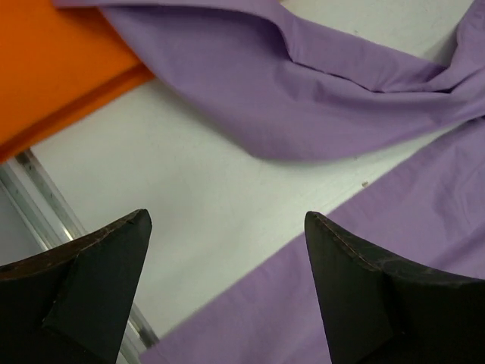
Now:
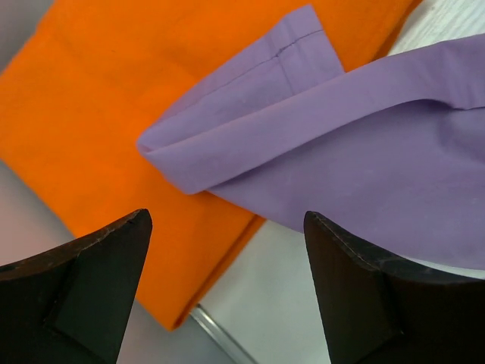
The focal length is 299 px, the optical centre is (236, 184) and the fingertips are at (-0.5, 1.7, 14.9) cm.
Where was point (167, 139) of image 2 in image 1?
out of view
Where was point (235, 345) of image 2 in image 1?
[54, 210]
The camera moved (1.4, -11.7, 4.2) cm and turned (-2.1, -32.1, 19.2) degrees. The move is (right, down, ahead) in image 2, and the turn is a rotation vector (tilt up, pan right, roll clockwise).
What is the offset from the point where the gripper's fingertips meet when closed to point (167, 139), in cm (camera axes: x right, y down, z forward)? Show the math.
In image 1: out of view, so can't triangulate
Depth ≈ 20.5 cm
Right of the camera = (x - centre x) * depth / focal length = (167 - 236) * 20.5 / 299 = -4.7 cm
Down from the camera = (y - centre y) * depth / focal length = (139 - 184) * 20.5 / 299 = -3.1 cm
Offset = (right, down, depth) - fingertips = (-4.7, -3.1, 20.5) - (-0.5, 1.7, 14.9) = (-4.2, -4.8, 5.6) cm
Would the fingertips close on that exact spot? no
